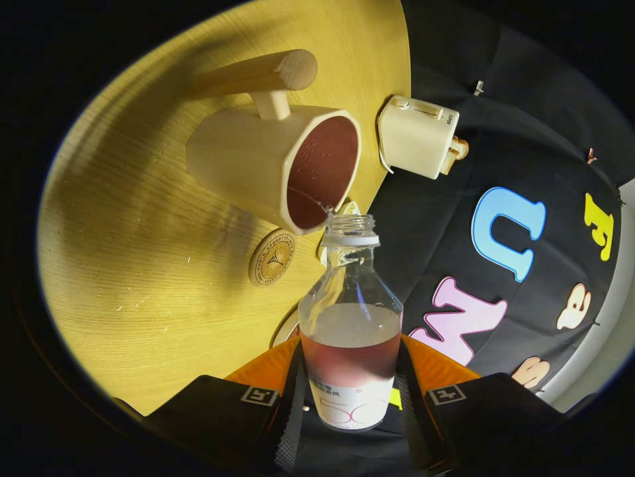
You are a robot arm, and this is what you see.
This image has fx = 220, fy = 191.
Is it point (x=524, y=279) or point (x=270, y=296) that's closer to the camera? point (x=270, y=296)
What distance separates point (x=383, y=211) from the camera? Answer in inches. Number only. 26.3
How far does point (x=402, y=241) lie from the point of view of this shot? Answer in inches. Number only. 25.0
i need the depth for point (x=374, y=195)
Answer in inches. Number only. 25.1
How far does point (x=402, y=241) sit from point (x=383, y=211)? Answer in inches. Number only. 5.1
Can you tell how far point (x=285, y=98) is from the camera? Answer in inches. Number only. 2.9
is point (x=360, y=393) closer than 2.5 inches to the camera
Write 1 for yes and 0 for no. 0
